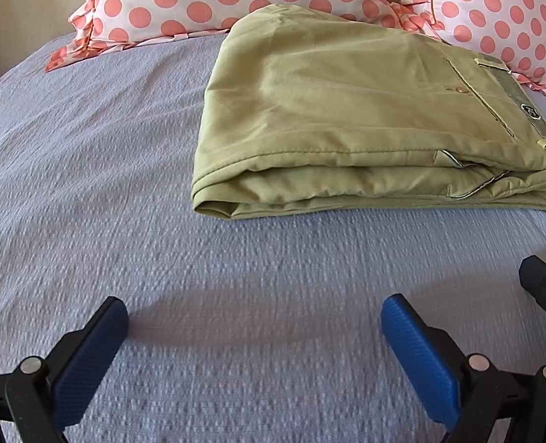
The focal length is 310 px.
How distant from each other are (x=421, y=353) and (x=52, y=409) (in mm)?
101

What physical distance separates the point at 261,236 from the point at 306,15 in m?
0.25

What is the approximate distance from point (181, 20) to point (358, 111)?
0.26 metres

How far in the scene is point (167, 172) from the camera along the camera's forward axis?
15.3 cm

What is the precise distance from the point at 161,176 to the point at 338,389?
13.0 centimetres

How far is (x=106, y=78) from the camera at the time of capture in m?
0.24

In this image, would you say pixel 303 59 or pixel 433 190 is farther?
pixel 303 59

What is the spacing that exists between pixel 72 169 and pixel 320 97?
0.518 feet

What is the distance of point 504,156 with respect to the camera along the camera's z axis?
13.5 centimetres

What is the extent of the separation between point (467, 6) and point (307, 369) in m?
0.49

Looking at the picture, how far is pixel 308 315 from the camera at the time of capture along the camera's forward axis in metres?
0.11

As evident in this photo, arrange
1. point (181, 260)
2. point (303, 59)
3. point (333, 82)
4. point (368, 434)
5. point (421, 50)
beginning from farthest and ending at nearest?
point (421, 50) → point (303, 59) → point (333, 82) → point (181, 260) → point (368, 434)

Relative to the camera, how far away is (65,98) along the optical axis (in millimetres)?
218

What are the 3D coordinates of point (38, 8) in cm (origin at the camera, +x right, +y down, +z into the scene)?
(-47.1, -43.7, 36.3)

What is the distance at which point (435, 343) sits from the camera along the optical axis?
0.07m

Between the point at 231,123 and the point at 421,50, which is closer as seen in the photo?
the point at 231,123

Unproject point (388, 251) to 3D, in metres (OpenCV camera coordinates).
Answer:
(0.051, 0.013, 0.129)

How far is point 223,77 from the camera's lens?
0.623ft

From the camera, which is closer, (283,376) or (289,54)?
(283,376)

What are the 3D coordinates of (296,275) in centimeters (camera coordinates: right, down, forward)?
(0.9, 2.1, 12.0)

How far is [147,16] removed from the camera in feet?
0.91

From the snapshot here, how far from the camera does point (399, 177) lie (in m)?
0.13

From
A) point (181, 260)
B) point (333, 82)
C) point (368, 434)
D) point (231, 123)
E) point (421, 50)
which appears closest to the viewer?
point (368, 434)
